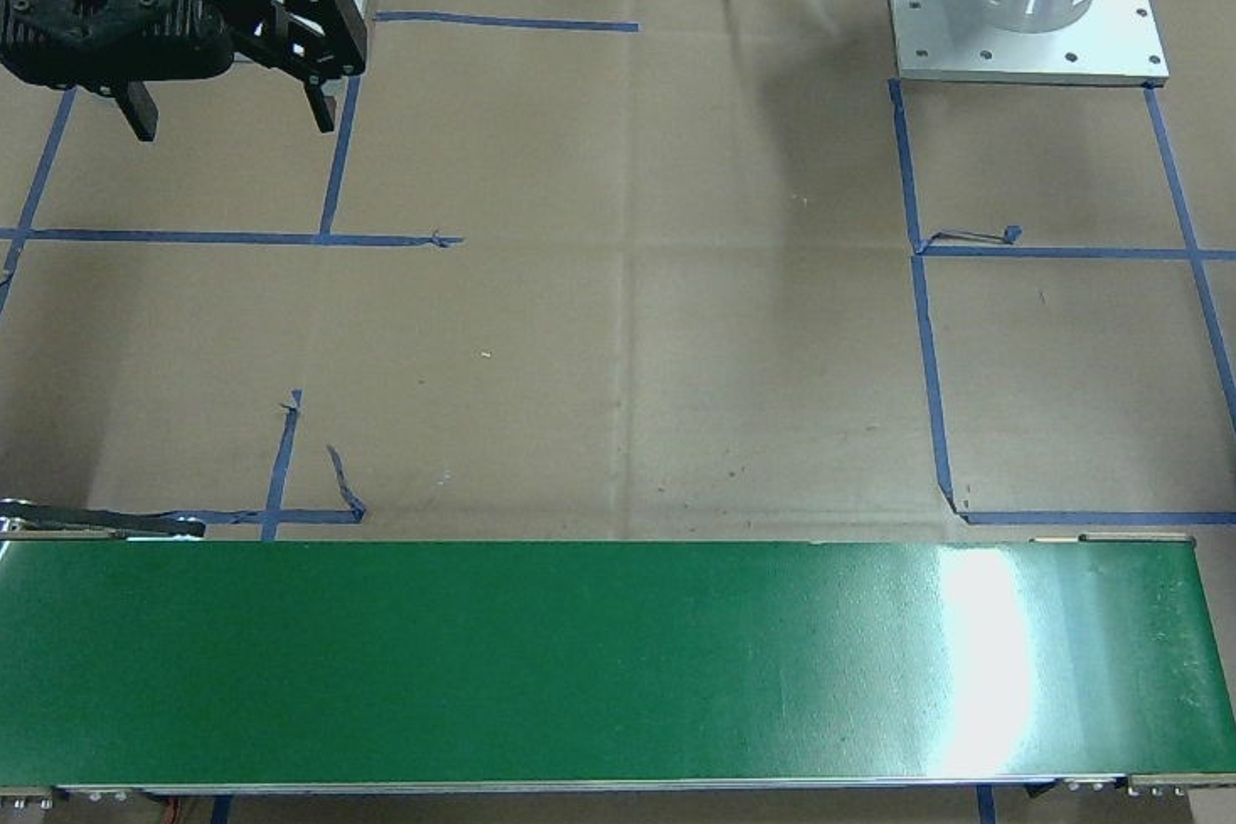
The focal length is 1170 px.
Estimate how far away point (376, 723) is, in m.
0.712
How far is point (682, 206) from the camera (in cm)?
99.5
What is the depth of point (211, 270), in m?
0.942
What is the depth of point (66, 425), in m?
0.868
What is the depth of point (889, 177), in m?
1.024
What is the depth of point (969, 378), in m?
0.933
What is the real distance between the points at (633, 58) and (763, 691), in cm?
60.0
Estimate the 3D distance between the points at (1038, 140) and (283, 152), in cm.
66.0
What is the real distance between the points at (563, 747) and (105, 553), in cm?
32.1
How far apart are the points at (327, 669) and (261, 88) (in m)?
0.554
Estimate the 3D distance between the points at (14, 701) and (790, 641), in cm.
47.1
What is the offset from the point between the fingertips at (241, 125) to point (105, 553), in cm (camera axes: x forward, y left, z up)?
12.6, 13.8, -25.0
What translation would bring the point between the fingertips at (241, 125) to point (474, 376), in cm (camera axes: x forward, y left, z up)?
28.4, -6.5, -14.1
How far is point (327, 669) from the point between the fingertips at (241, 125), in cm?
33.3
